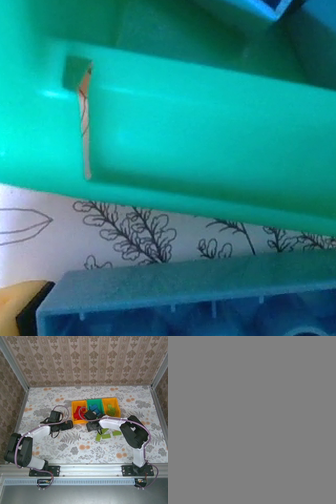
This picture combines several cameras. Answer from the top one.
Which way to the green bin seen at column 306, row 153 from the tool tip, left or right? Right!
What left/right and up/down correction puts the blue plastic brick seen at column 211, row 293 dead ahead of the jaws? 0.0 centimeters to the right and 1.6 centimeters up to line up with the blue plastic brick seen at column 211, row 293.
i need the depth for the blue plastic brick seen at column 211, row 293 I'd say 7.4 centimeters.
